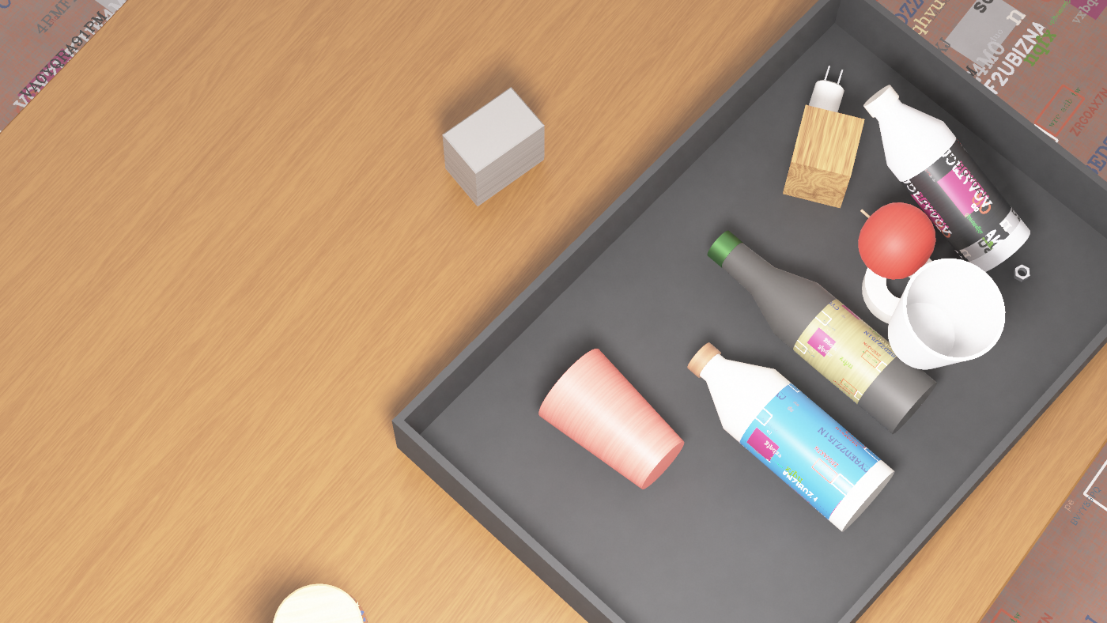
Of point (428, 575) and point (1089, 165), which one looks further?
point (1089, 165)

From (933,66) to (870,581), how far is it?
0.484 meters

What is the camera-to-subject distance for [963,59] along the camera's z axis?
2.938 m

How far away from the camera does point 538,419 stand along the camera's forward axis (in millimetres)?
1902

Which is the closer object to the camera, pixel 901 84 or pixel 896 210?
pixel 896 210

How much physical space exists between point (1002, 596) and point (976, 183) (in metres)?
0.918

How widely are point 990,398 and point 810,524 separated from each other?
8.03 inches

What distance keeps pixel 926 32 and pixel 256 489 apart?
143.5 cm

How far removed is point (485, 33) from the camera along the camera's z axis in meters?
2.046

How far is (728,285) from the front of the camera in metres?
1.950

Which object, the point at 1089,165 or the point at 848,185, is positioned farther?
the point at 1089,165

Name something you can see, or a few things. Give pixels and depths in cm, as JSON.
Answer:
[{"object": "nut", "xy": [1018, 276], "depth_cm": 194.9}, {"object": "bottle", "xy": [946, 183], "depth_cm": 189.1}]

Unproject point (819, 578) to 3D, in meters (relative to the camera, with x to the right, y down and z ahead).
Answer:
(0.231, 0.232, 1.851)

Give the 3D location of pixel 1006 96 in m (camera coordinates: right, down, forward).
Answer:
(0.620, -0.295, 2.918)

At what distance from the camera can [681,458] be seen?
1890 mm

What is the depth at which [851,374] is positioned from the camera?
186.6 cm

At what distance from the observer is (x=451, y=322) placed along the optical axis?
76.30 inches

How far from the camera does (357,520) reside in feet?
6.134
